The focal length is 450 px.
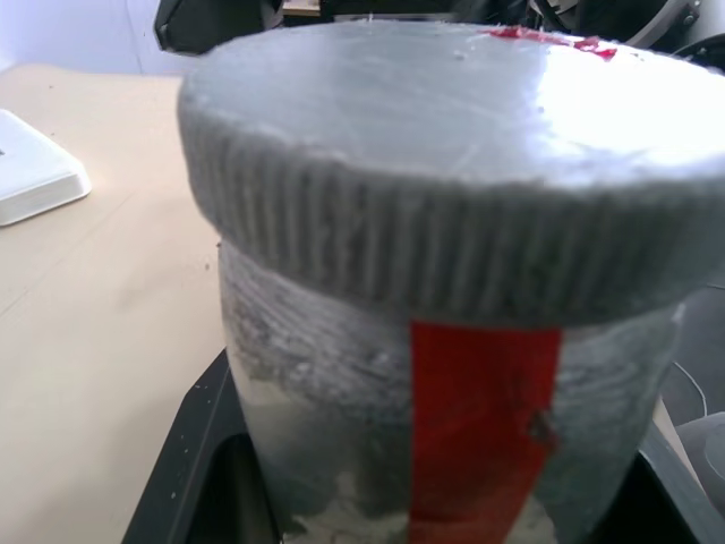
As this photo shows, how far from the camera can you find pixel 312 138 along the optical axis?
4.7 centimetres

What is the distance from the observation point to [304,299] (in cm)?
5.4

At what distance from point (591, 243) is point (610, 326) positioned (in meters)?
0.014

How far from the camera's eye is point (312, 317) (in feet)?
0.178

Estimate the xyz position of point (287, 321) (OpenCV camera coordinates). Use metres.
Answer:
(-0.010, 0.006, 0.056)

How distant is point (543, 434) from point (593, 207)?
0.029 meters

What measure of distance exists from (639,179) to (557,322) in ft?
0.056

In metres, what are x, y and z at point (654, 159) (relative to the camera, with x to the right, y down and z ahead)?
(0.030, -0.012, 0.046)

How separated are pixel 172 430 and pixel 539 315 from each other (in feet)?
0.165

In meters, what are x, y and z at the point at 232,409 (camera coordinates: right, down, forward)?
(-0.019, 0.019, 0.063)

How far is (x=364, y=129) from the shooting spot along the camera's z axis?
49 mm

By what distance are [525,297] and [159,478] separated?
5.0 cm

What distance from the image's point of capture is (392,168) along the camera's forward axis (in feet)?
0.146

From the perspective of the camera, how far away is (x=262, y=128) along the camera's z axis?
0.049 meters

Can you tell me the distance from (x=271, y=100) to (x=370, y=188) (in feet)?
0.064

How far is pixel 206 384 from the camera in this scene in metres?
0.068

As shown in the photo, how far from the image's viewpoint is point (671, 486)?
0.190ft

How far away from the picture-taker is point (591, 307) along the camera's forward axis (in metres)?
0.050
